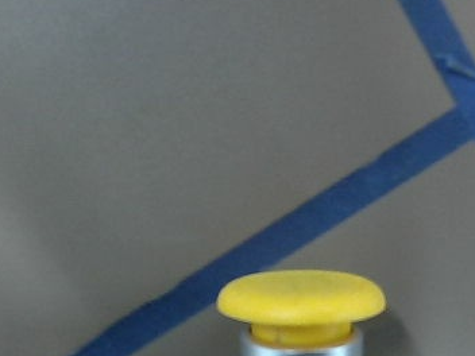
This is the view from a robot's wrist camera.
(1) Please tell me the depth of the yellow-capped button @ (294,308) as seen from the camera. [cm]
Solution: 14.1 cm
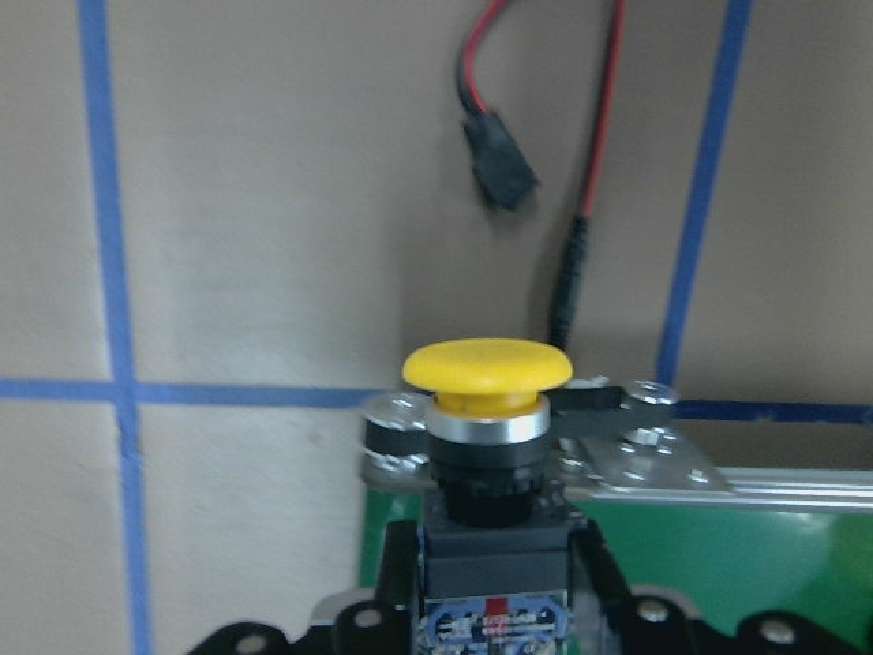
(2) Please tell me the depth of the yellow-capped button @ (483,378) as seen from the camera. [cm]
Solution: 14.6 cm
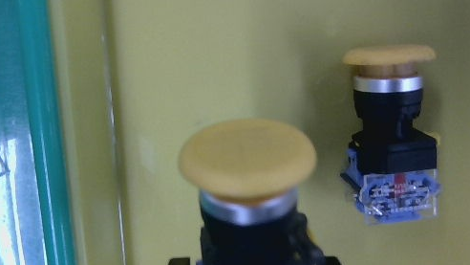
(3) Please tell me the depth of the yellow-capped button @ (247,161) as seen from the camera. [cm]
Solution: 13.2 cm
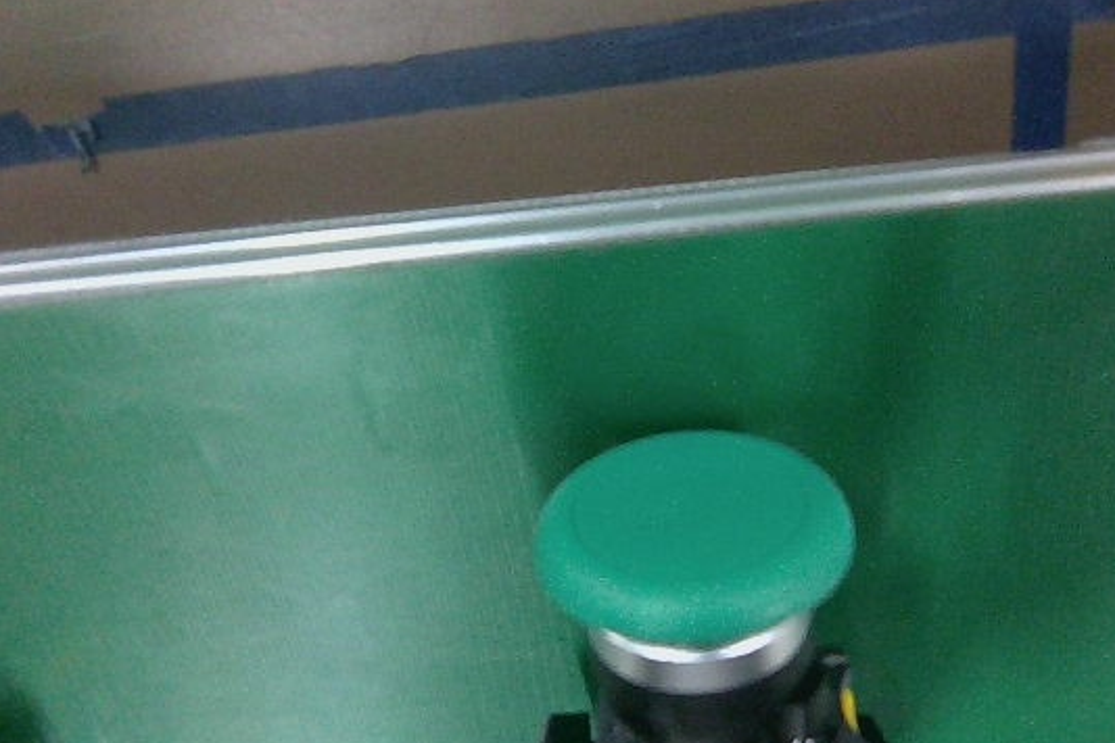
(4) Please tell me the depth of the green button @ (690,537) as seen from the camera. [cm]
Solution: 12.3 cm
